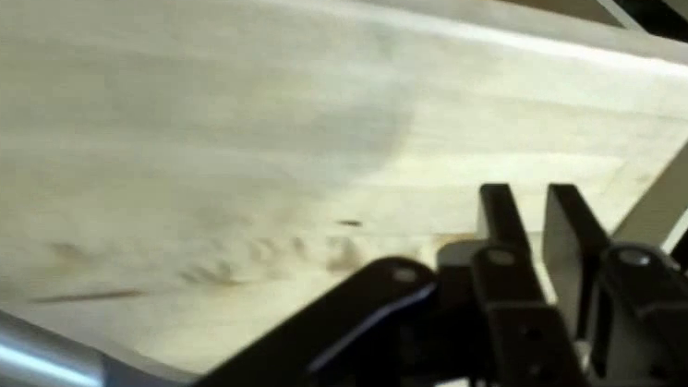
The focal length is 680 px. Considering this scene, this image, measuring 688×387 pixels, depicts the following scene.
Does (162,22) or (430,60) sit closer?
(162,22)

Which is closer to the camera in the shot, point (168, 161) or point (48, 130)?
point (48, 130)

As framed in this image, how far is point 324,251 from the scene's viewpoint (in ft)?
0.838

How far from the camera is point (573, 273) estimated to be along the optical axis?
14.1 cm

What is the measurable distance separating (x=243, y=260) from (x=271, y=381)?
14.9cm

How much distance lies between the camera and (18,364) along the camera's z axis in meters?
0.202

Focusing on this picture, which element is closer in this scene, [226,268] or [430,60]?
[430,60]

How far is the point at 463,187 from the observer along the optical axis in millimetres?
255

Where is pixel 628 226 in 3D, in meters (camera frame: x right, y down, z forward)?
(0.285, 0.033, 0.658)

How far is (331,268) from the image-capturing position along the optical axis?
0.265m

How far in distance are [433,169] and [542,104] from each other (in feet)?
0.149

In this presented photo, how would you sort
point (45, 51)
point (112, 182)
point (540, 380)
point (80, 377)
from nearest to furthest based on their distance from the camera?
point (540, 380) → point (45, 51) → point (112, 182) → point (80, 377)

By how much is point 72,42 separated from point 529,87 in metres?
0.142

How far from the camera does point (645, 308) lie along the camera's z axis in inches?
4.10

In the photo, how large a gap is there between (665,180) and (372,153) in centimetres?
48.6

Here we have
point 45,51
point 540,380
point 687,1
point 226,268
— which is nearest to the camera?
point 540,380

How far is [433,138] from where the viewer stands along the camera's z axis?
9.04 inches

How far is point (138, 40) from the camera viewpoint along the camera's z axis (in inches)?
6.56

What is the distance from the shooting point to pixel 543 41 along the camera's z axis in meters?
0.216

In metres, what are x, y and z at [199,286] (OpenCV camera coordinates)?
(-0.050, 0.032, 0.246)

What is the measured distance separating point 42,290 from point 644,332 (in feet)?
0.596

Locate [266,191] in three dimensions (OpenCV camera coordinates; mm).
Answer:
(-25, -1, 221)

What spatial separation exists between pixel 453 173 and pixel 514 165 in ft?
0.089
